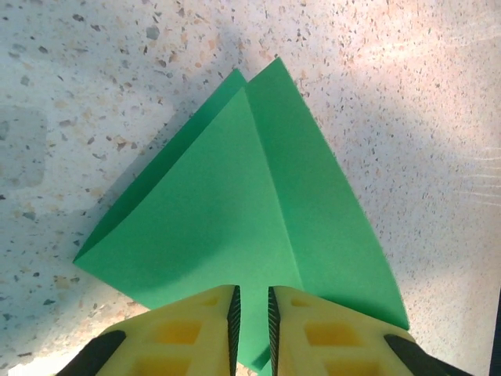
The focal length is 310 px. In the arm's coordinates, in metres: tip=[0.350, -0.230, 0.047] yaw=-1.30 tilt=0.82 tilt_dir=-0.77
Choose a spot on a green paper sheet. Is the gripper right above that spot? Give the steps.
Green paper sheet: pixel (246, 203)
Spot straight below the gripper: (196, 269)
Error right in the image ~ 0.023 m
Error up in the image ~ 0.025 m
Image right, in the arm's axes = (cos(yaw), sin(yaw)) = (cos(-1.30), sin(-1.30)) = (0.267, -0.964)
Image up, in the arm's axes = (-sin(yaw), cos(yaw)) = (0.964, 0.267)
Move = error right * image right + error up * image up = 0.023 * (0.267, -0.964) + 0.025 * (0.964, 0.267) = (0.030, -0.015) m
Target = tip + move = (0.350, -0.230) + (0.030, -0.015) = (0.380, -0.245) m
Distance to move = sqrt(0.030**2 + (-0.015)**2) = 0.034 m
Lined up (within 0.02 m)? 0.034 >= 0.02, so no
